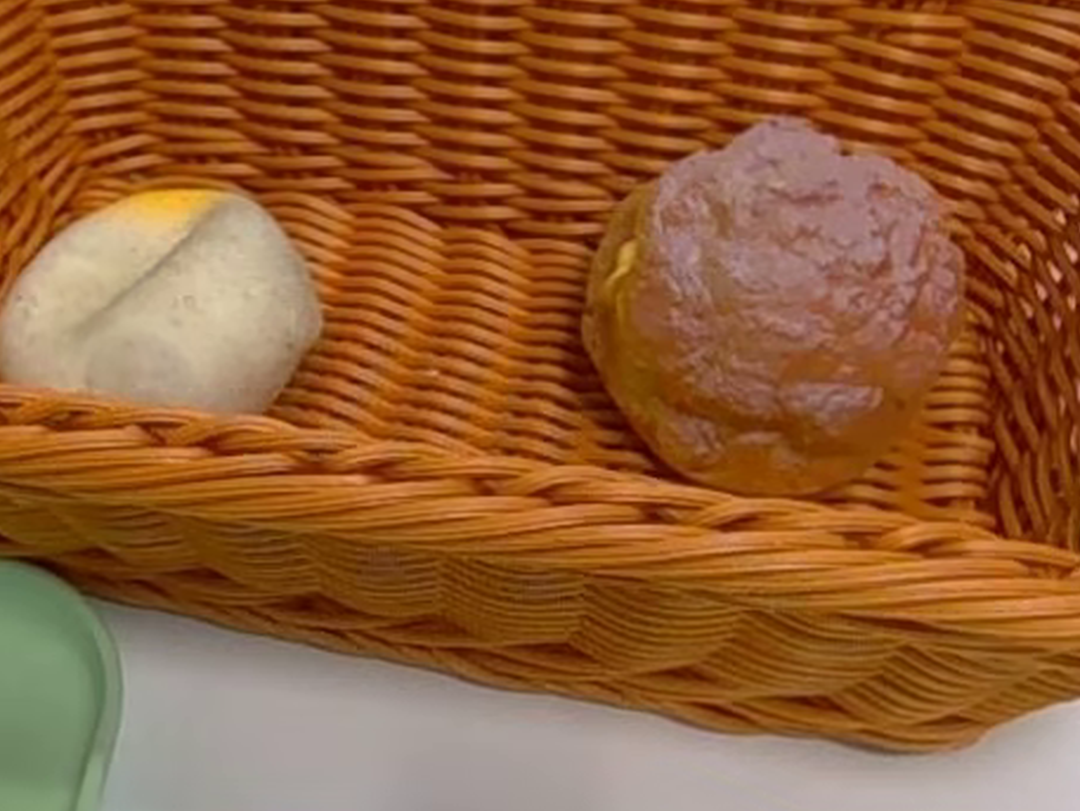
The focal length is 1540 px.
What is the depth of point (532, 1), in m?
0.351
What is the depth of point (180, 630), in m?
0.328
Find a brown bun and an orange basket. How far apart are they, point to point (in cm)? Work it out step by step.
Brown bun: pixel (771, 273), depth ~ 29.1 cm
Orange basket: pixel (414, 36), depth ~ 36.1 cm
Difference across the image ~ 9.5 cm
Depth difference = 36.1 - 29.1 = 7.0 cm
Distance = sqrt(difference across the image**2 + depth difference**2) = sqrt(9.5**2 + 7.0**2) = 11.8 cm
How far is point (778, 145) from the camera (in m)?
0.303
